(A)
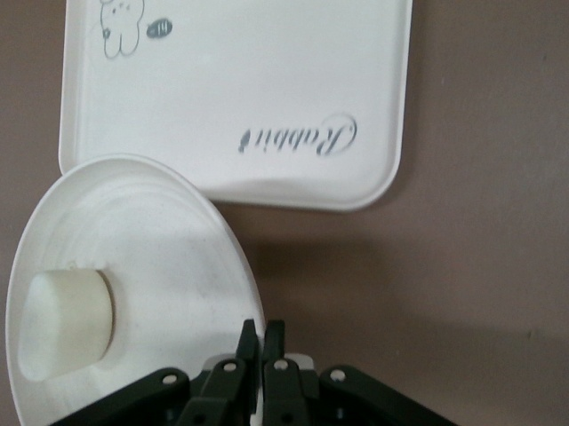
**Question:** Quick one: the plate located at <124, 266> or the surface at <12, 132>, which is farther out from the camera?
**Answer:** surface at <12, 132>

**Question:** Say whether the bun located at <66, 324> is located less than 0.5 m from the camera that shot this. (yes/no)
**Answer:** yes

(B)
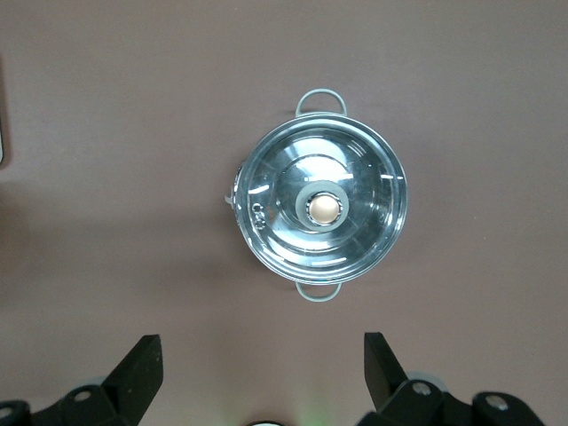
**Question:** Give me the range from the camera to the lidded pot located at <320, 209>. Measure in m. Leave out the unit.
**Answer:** 0.434

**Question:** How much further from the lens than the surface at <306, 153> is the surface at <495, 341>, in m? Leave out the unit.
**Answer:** 0.099

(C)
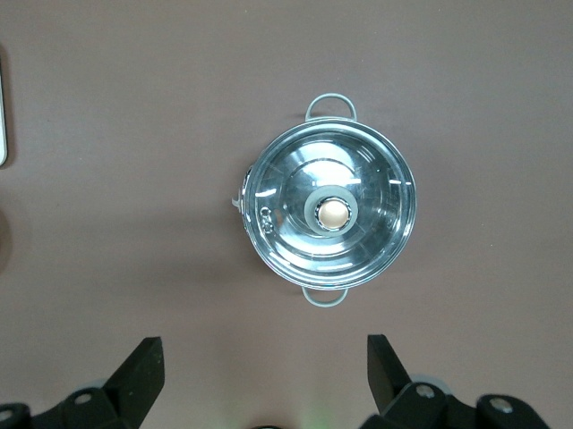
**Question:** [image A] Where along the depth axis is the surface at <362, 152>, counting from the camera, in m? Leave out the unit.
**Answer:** 0.214

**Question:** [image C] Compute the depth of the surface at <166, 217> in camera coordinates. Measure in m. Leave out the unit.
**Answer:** 0.619

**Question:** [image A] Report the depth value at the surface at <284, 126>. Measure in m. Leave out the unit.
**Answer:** 0.236

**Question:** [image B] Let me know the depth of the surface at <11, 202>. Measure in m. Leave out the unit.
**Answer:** 0.620

